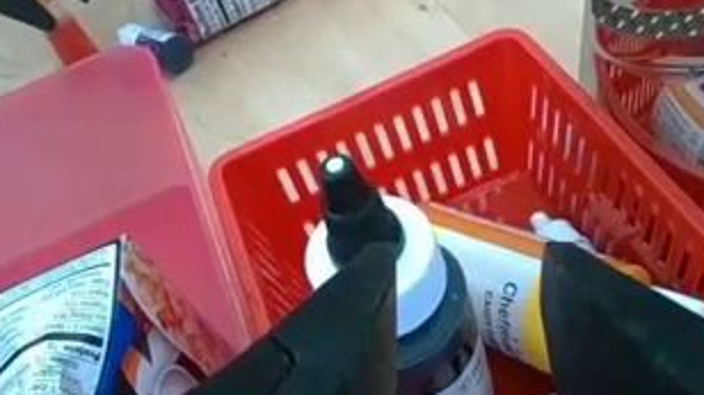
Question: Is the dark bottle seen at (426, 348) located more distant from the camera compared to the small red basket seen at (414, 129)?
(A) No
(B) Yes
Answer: (A) No

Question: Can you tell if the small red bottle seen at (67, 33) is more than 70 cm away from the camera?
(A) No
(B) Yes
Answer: (A) No

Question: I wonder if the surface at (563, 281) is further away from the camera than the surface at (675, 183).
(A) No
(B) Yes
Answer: (A) No

